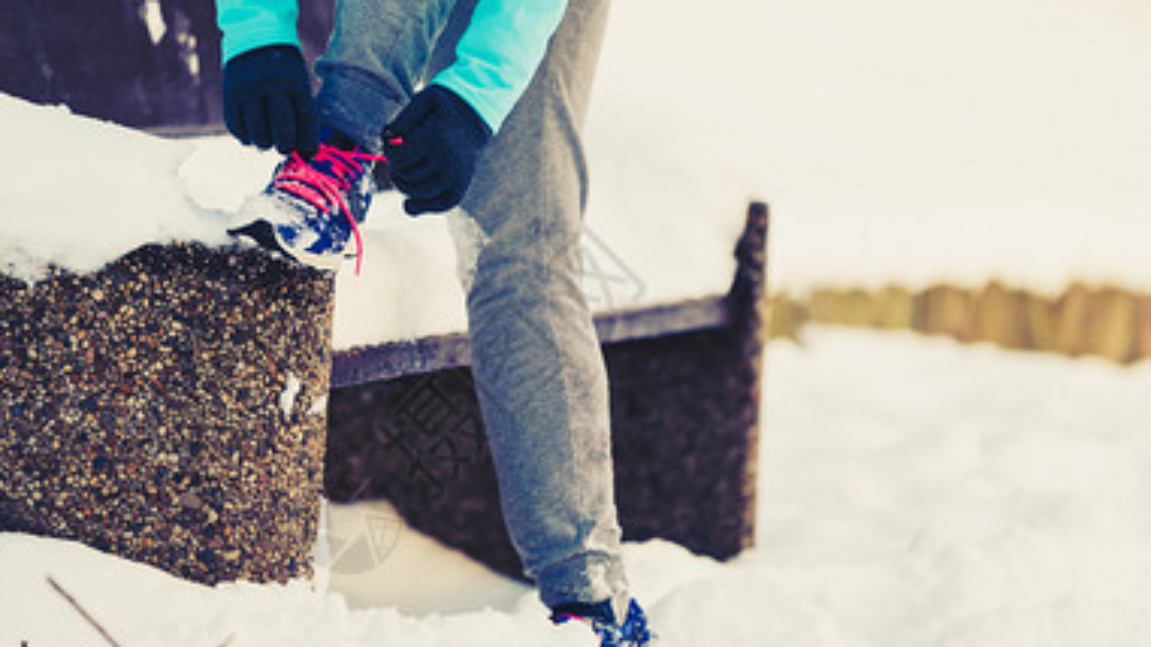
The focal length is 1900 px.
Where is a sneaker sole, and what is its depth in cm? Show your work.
Position in the image: (282, 249)
Edges: (234, 228), (342, 264)
Size in the image = √((342 - 234)² + (264 - 228)²) = 114 px
True size ≈ 12.5 cm
Distance = focal length × true size / size in the image = 1900 × 12.5 / 114 = 208.3 cm
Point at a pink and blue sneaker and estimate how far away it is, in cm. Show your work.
Position in the image: (315, 207)
Edges: (258, 243), (379, 158)
Size in the image = √((379 - 258)² + (243 - 158)²) = 148 px
True size ≈ 16.3 cm
Distance = focal length × true size / size in the image = 1900 × 16.3 / 148 = 209.3 cm
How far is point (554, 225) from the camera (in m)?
2.293
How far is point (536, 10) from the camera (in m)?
2.150
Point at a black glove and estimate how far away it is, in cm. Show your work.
Position in the image: (433, 149)
Edges: (421, 213), (445, 89)
Size in the image = √((445 - 421)² + (213 - 89)²) = 126 px
True size ≈ 13.9 cm
Distance = focal length × true size / size in the image = 1900 × 13.9 / 126 = 209.6 cm
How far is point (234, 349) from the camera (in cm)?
213.6
